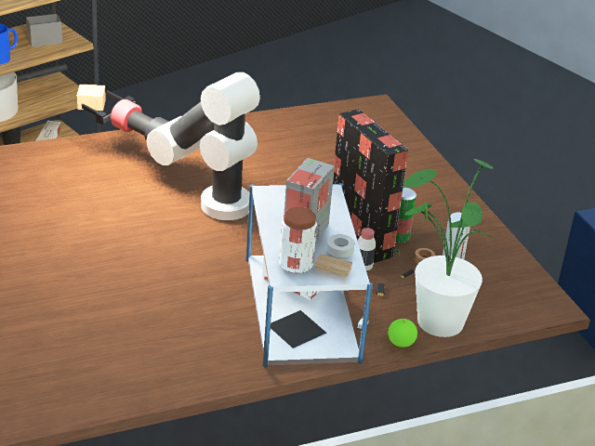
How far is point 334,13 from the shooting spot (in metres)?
6.14

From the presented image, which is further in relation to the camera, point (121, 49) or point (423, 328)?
point (121, 49)

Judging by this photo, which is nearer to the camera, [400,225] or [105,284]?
[105,284]

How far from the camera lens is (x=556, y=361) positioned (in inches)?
160.00

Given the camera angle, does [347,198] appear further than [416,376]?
No

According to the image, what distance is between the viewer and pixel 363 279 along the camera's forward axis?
2.47m

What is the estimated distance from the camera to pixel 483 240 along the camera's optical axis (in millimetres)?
2991

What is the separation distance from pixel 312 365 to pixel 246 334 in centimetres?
17.0

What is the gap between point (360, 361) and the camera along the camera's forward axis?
8.440 ft

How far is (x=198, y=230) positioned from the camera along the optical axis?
9.652 feet

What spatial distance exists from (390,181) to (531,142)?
266.1 cm

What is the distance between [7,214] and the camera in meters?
2.95

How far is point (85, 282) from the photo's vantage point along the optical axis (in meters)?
2.74

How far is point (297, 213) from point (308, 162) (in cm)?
15.5

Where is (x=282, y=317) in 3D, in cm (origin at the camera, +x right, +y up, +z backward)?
(-3.4, -21.0, -266.6)

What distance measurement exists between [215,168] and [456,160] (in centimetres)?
236.8

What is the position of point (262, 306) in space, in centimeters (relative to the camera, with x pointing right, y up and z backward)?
(-7.8, -18.7, -269.4)
